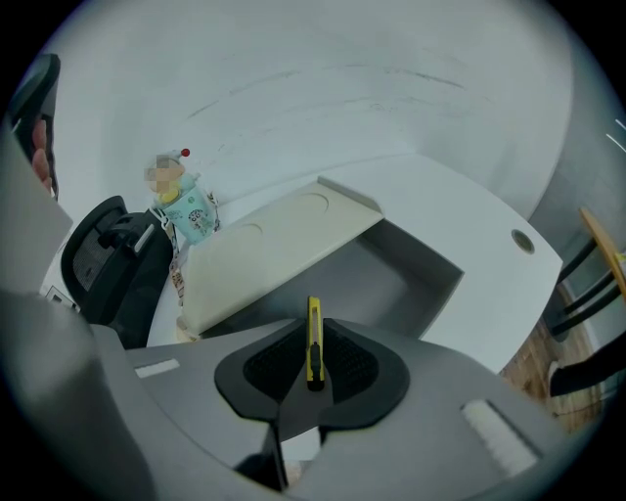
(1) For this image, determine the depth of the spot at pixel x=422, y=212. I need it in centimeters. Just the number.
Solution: 24.9
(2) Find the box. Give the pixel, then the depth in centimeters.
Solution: x=416, y=274, 15.9 cm
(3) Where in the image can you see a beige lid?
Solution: x=269, y=250
